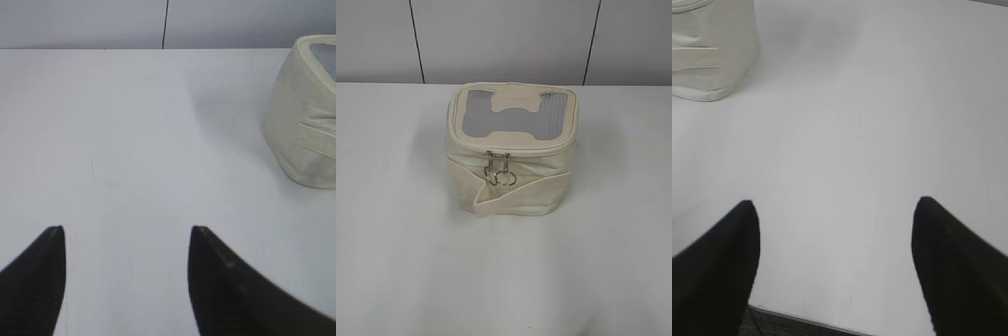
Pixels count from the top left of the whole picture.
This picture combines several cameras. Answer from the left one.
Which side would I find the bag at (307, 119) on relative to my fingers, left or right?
Right
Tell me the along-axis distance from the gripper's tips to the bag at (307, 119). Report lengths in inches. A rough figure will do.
11 in
